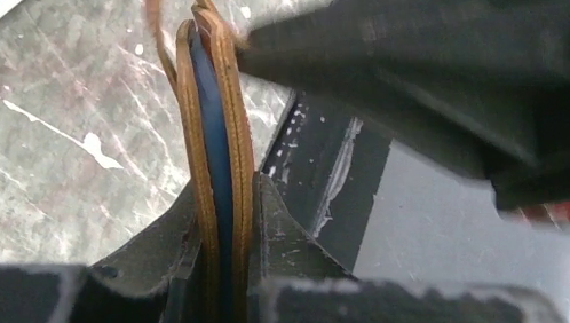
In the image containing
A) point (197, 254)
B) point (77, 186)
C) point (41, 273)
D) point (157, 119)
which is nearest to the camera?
point (41, 273)

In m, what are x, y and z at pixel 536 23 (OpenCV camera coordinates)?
(0.047, -0.026, 0.094)

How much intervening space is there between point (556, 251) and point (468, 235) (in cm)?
19.3

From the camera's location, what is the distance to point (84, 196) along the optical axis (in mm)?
332

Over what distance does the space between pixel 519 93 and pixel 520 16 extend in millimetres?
31

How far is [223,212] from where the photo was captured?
0.324 feet

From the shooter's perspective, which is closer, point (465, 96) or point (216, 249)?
point (216, 249)

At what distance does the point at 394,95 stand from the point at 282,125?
1.034 ft

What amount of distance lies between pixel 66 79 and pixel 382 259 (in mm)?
325

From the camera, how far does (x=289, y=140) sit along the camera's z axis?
437 millimetres

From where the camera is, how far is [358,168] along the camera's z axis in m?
0.48

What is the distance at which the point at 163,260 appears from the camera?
82 mm

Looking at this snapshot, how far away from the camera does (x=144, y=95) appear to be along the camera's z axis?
36.3cm

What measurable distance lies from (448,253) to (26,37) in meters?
0.45

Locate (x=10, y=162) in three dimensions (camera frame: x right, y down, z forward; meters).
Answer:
(-0.176, 0.001, 0.306)

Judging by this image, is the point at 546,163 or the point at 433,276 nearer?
the point at 546,163

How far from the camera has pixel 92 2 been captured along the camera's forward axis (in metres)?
0.34

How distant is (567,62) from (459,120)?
0.03 m

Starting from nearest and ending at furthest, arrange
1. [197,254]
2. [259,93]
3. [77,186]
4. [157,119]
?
[197,254] → [77,186] → [157,119] → [259,93]

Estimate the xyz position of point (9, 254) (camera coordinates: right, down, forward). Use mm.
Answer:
(-172, 58, 303)

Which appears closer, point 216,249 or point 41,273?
point 41,273

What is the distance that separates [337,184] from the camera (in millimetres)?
460

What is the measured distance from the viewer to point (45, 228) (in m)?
0.32
